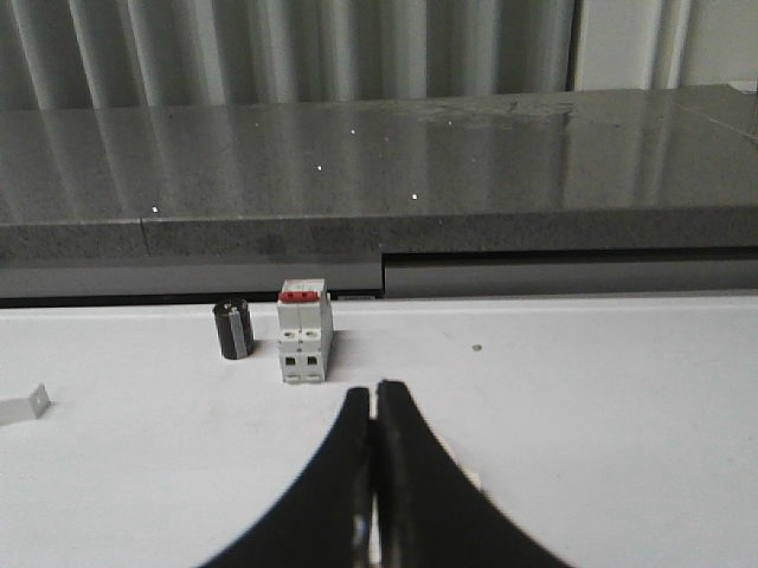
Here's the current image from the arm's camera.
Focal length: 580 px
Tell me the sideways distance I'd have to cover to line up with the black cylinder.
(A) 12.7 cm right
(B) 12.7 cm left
(B) 12.7 cm left
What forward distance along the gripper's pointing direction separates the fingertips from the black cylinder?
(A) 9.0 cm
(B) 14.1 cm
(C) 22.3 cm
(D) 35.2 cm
(D) 35.2 cm
